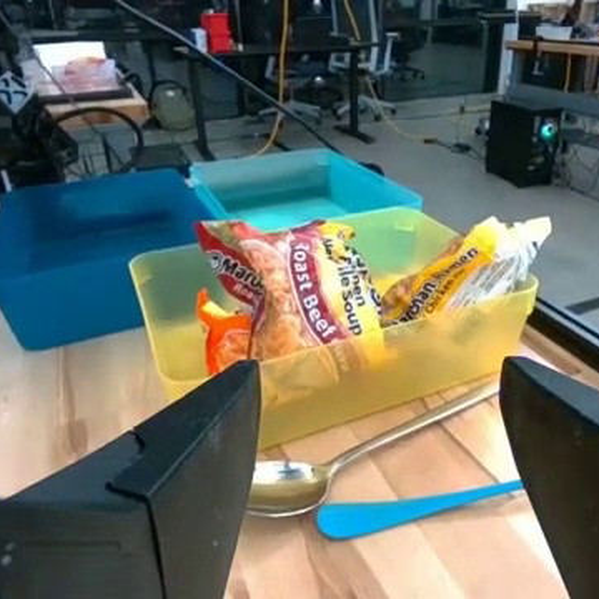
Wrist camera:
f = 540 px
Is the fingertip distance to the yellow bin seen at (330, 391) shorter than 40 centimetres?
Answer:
yes
